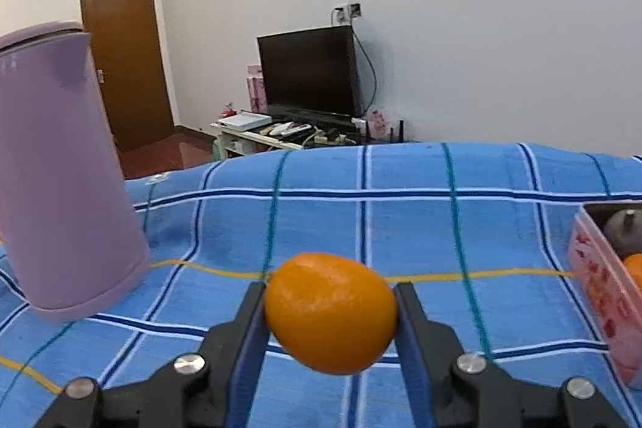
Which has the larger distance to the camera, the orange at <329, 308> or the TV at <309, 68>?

The TV is the more distant one.

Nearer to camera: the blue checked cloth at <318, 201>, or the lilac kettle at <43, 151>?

the lilac kettle

